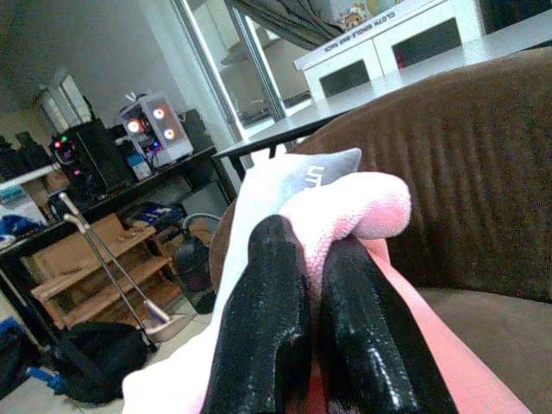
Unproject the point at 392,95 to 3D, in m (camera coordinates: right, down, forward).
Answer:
(0.232, -0.221, 0.697)

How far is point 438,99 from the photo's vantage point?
1.988ft

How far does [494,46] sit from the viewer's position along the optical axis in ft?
2.626

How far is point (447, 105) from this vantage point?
1.943ft

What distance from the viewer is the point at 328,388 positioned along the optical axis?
0.068 m

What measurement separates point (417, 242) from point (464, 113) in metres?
0.232

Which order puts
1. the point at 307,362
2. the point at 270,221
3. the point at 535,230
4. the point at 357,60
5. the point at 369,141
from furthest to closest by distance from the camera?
the point at 357,60 → the point at 369,141 → the point at 535,230 → the point at 270,221 → the point at 307,362

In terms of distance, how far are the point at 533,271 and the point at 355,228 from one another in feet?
1.842

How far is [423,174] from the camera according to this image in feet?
2.001

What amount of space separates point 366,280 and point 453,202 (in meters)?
0.578

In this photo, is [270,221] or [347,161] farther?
[347,161]

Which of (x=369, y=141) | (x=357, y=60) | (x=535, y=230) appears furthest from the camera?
(x=357, y=60)

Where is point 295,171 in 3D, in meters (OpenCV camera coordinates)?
(0.030, -0.056, 0.570)

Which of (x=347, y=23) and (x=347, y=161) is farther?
(x=347, y=23)

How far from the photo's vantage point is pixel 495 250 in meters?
0.543

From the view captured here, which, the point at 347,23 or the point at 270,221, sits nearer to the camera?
the point at 270,221

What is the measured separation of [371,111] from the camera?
2.333ft

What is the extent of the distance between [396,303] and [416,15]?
4.678ft

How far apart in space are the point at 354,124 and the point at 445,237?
28.5cm

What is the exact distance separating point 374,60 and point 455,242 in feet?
3.324

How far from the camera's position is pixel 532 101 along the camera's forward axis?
0.491 m

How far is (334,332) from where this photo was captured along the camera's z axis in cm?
6.3

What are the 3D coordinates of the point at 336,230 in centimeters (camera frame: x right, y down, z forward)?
(1.4, 0.6, 8.2)
